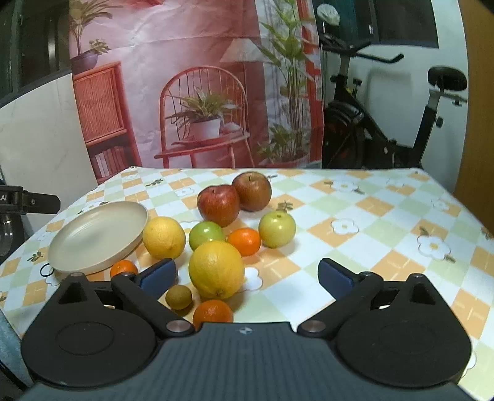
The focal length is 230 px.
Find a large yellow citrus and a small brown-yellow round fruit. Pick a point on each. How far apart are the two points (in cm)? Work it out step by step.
Large yellow citrus: at (215, 263), depth: about 20.3 cm
Small brown-yellow round fruit: at (179, 295), depth: about 20.6 cm
Offset in the image plane: about 5.2 cm
Depth offset = 20.6 - 20.3 = 0.3 cm
Distance = sqrt(offset in the image plane^2 + depth offset^2) = sqrt(5.2^2 + 0.3^2) = 5.2 cm
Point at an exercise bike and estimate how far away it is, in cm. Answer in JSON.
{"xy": [354, 142], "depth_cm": 120.9}
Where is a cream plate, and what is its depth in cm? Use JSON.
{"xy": [100, 237], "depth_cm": 33.2}
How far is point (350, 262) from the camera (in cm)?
24.4
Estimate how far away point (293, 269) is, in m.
0.251
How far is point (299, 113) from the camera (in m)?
1.169
